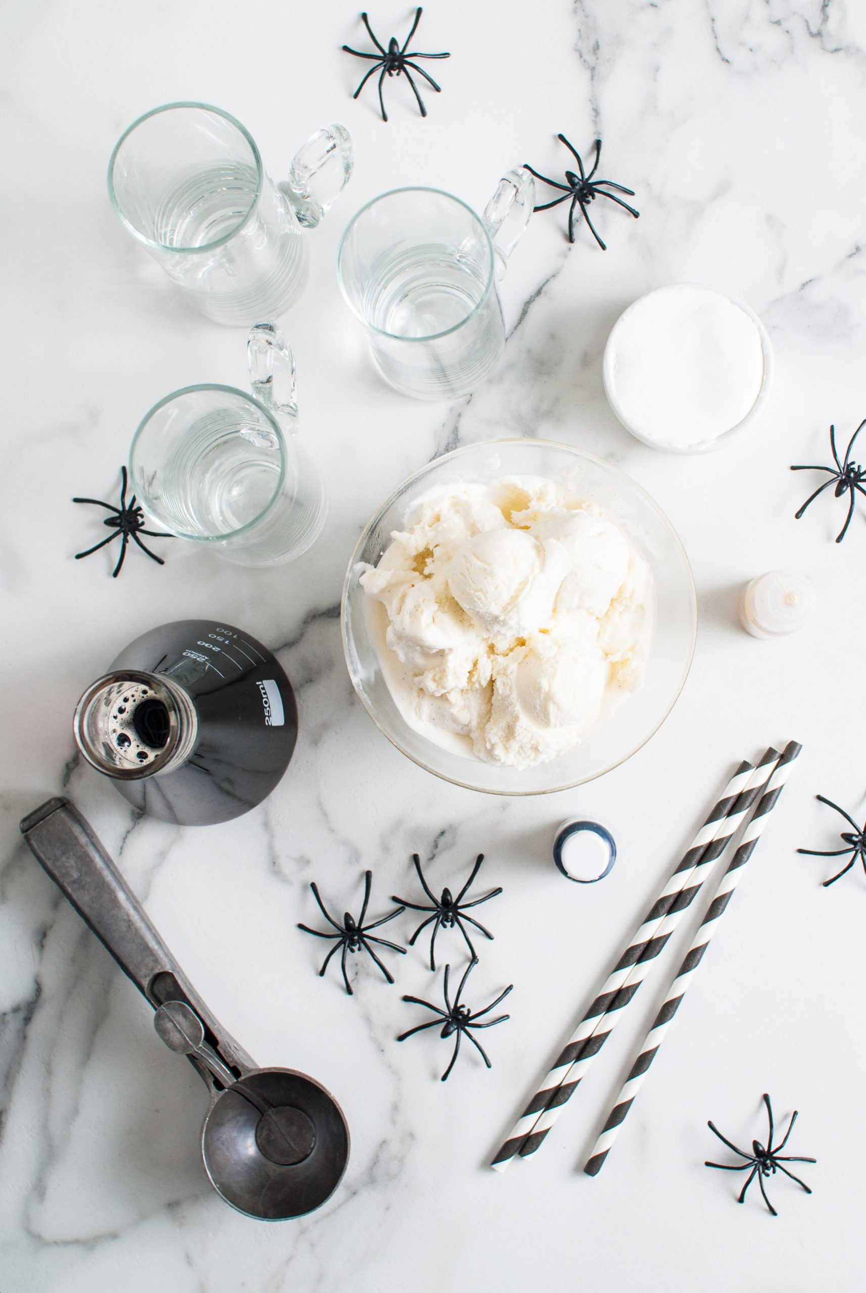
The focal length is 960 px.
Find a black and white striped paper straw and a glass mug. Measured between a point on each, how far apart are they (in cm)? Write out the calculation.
Black and white striped paper straw: pixel (691, 962), depth ≈ 41.3 cm
Glass mug: pixel (233, 463), depth ≈ 39.5 cm
Gap across the image ≈ 28.6 cm
Depth gap = 41.3 − 39.5 = 1.8 cm
Total distance = √(gap across the image² + depth gap²) = √(28.6² + 1.8²) = 28.7 cm
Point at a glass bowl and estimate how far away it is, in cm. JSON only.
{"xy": [663, 615], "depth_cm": 37.4}
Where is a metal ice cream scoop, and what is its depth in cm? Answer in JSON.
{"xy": [250, 1102], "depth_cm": 40.1}
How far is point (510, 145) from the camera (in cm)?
41.5
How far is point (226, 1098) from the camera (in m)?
0.40
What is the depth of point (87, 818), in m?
0.43
